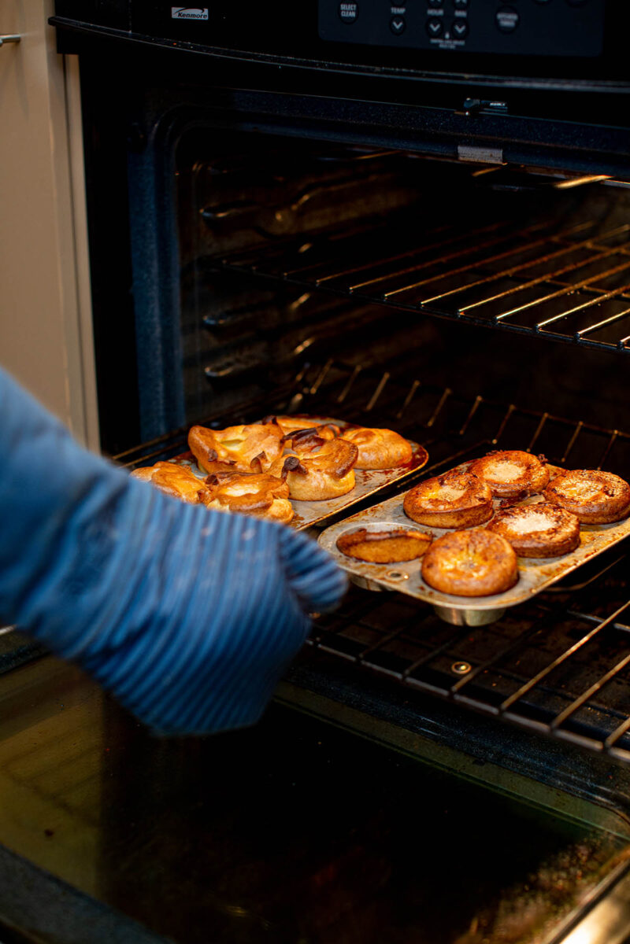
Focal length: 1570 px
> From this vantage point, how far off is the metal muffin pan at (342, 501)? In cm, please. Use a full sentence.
The range from the camera to the metal muffin pan at (342, 501) is 133.8 centimetres.
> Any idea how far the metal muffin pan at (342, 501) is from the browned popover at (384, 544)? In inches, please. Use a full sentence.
A straight line from the metal muffin pan at (342, 501) to the browned popover at (384, 544) would be 5.1 inches long.
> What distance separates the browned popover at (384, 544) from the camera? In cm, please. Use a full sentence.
The range from the camera to the browned popover at (384, 544) is 121.6 centimetres.
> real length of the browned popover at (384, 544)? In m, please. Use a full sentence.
In the real world, the longest dimension of the browned popover at (384, 544) is about 0.072 metres.
